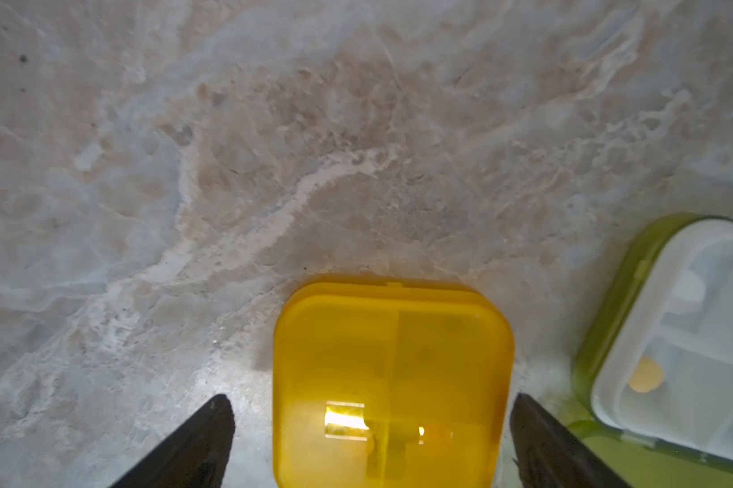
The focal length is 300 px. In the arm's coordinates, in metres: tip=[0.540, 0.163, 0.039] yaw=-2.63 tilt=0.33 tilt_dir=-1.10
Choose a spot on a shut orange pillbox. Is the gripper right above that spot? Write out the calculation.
Shut orange pillbox: pixel (391, 370)
Where the gripper would land: (367, 403)
Offset right in the image ≈ 0.008 m
Offset up in the image ≈ 0.012 m
Image right, in the arm's axes = (cos(yaw), sin(yaw)) = (cos(-2.63), sin(-2.63)) = (-0.872, -0.490)
Image up, in the arm's axes = (-sin(yaw), cos(yaw)) = (0.490, -0.872)
Move = offset right × image right + offset up × image up = 0.008 × (-0.872, -0.490) + 0.012 × (0.490, -0.872) = (-0.001, -0.014) m
Target = tip + move = (0.540, 0.163) + (-0.001, -0.014) = (0.539, 0.149) m
Length of the move = √((-0.001)² + (-0.014)²) = 0.014 m
Lined up (within 0.02 m)? 0.014 < 0.02, so yes
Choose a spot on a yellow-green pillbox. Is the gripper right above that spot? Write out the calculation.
Yellow-green pillbox: pixel (702, 347)
Where the gripper would land: (367, 403)
Offset right in the image ≈ 0.107 m
Offset up in the image ≈ 0.019 m
Image right, in the arm's axes = (cos(yaw), sin(yaw)) = (cos(-2.63), sin(-2.63)) = (-0.872, -0.490)
Image up, in the arm's axes = (-sin(yaw), cos(yaw)) = (0.490, -0.872)
Move = offset right × image right + offset up × image up = 0.107 × (-0.872, -0.490) + 0.019 × (0.490, -0.872) = (-0.084, -0.069) m
Target = tip + move = (0.540, 0.163) + (-0.084, -0.069) = (0.456, 0.094) m
Length of the move = √((-0.084)² + (-0.069)²) = 0.109 m
Lined up (within 0.02 m)? 0.109 ≥ 0.02, so no
